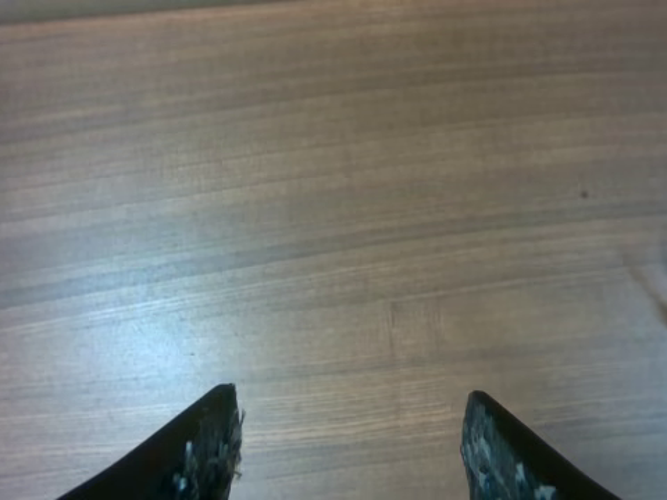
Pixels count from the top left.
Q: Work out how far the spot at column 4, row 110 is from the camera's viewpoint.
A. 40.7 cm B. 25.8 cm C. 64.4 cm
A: A
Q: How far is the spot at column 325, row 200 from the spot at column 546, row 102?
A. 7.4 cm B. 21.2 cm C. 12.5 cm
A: B
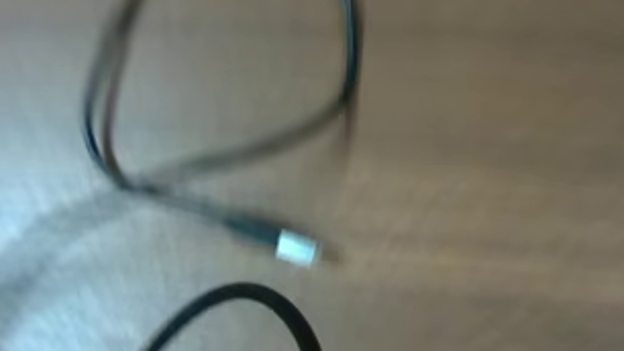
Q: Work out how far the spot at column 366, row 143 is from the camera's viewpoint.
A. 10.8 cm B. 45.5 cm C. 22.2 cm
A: C
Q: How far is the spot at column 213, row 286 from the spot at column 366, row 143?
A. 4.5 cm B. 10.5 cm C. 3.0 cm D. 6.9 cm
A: D
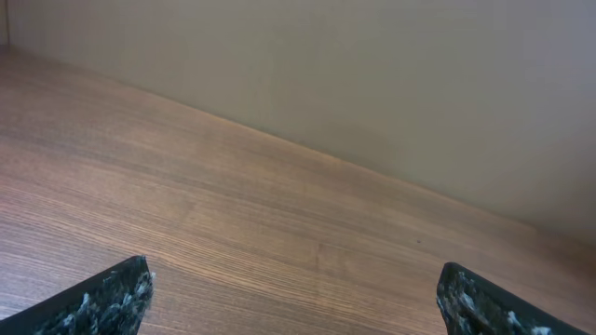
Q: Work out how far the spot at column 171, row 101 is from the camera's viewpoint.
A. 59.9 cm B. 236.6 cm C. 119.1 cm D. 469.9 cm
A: A
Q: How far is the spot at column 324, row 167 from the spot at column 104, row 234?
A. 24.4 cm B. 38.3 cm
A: B
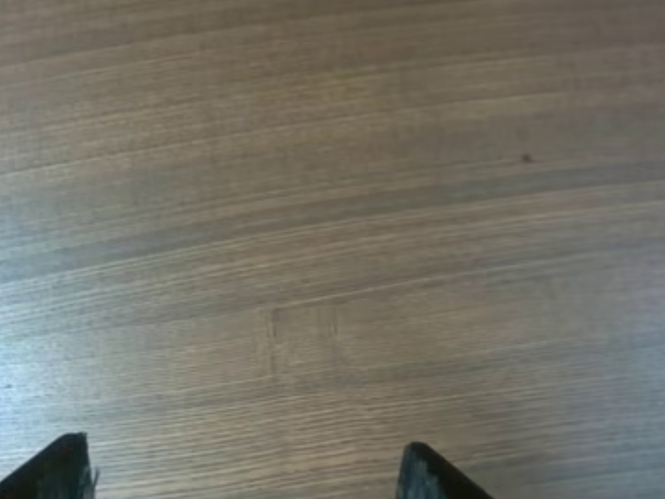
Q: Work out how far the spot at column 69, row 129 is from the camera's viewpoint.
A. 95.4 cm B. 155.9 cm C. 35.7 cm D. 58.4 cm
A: C
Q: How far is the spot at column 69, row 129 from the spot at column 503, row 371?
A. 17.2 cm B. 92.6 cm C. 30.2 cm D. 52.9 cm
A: C
